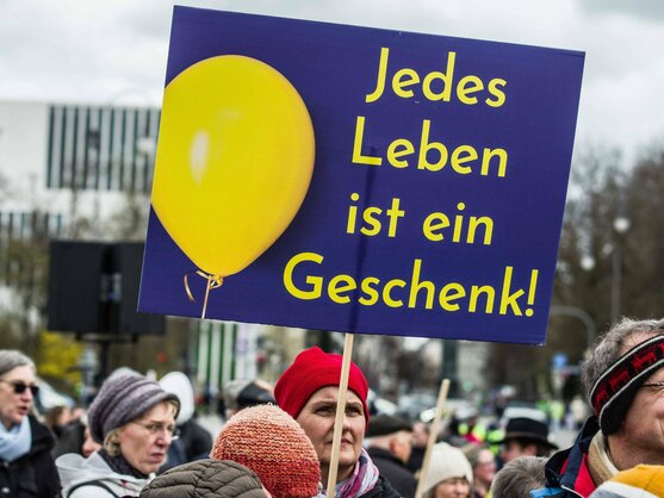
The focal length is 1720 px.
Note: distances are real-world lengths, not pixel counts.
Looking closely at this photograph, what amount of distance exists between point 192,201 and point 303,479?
1.16m

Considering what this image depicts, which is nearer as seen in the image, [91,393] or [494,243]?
[494,243]

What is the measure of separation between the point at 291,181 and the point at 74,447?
4.31 meters

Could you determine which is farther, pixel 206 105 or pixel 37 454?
pixel 37 454

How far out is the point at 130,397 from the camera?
6.51 meters

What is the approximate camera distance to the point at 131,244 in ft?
46.2

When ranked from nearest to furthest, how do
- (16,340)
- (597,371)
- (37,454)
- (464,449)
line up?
(597,371)
(37,454)
(464,449)
(16,340)

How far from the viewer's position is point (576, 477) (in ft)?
14.7

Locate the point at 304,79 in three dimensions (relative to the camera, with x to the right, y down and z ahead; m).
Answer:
(-0.08, -0.51, 5.15)

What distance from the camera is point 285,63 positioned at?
515 centimetres

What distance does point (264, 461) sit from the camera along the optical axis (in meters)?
4.17

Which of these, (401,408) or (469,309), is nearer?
(469,309)

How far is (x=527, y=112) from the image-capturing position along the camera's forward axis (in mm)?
5195

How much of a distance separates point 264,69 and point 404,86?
425mm

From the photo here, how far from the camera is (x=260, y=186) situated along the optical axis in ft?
16.8

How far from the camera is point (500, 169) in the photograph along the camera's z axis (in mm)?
5141

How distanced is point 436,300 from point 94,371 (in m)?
17.1

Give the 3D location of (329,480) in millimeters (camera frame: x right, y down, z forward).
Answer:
(-7, 647, 4797)

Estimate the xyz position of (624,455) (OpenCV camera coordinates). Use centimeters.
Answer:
(76, 54, 449)

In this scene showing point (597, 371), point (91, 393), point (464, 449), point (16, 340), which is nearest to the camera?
point (597, 371)

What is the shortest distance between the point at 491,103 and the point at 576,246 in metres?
60.8

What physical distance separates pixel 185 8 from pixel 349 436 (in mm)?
1442

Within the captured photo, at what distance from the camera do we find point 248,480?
12.5 feet
